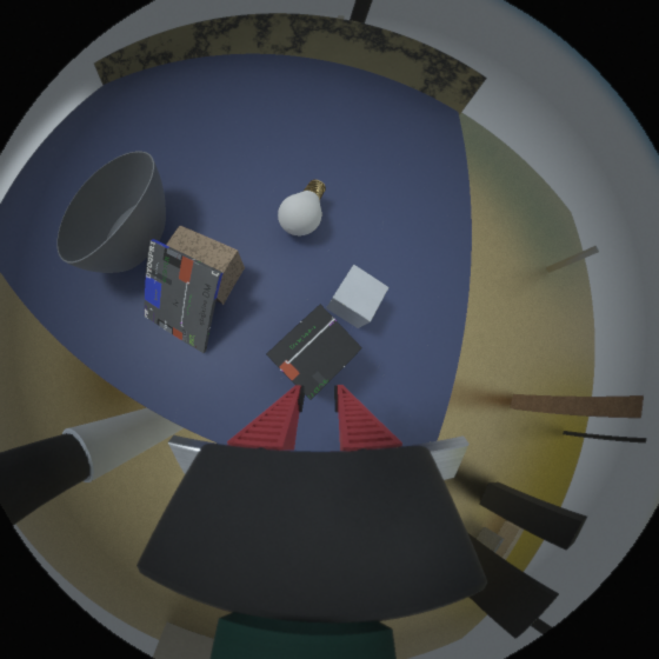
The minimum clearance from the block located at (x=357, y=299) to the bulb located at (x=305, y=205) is 6.9 cm.
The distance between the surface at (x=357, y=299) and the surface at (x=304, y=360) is 9.2 cm.
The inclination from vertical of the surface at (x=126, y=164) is 5 deg.
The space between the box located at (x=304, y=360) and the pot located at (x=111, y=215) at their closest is 21.0 cm.
